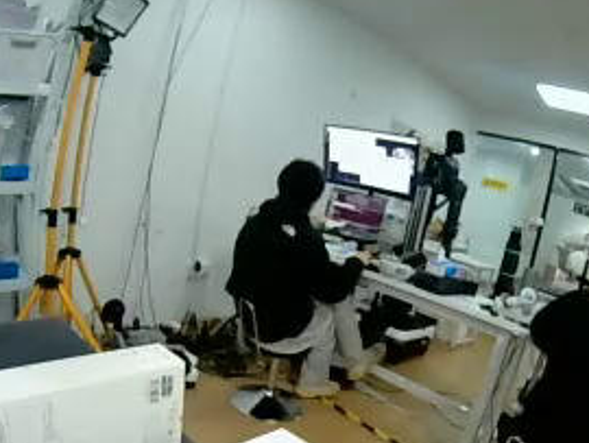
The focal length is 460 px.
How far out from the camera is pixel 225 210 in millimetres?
3205

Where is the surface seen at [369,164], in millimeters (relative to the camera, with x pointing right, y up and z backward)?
(414, 328, -2566)

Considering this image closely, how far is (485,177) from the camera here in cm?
573.2

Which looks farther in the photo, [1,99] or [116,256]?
[116,256]

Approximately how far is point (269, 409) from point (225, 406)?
0.217 meters

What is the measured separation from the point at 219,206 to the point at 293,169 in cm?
123.9

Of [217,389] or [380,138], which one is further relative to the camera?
[380,138]

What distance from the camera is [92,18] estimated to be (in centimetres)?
159.9

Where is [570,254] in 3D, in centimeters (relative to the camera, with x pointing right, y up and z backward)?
(189.0, -12.2, -278.0)

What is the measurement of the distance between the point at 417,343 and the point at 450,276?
1525 millimetres

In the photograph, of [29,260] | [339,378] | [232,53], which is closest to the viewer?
[29,260]

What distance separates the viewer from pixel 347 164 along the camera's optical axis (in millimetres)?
2662

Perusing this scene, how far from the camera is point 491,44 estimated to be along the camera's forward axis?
353.9 cm

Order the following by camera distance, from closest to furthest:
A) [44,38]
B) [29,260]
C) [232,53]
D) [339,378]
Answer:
[44,38] → [29,260] → [339,378] → [232,53]

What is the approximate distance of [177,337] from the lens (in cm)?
271.1

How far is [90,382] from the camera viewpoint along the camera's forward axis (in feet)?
1.278

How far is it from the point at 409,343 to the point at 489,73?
293.8 centimetres

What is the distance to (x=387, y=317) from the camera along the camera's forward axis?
308.5 cm

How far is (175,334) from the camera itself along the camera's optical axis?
2721 millimetres

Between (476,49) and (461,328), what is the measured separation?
2.544 m

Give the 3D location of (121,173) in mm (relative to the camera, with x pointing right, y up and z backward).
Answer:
(-1002, 322, -2569)

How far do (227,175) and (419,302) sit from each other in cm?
178.2

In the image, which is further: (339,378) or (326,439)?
(339,378)
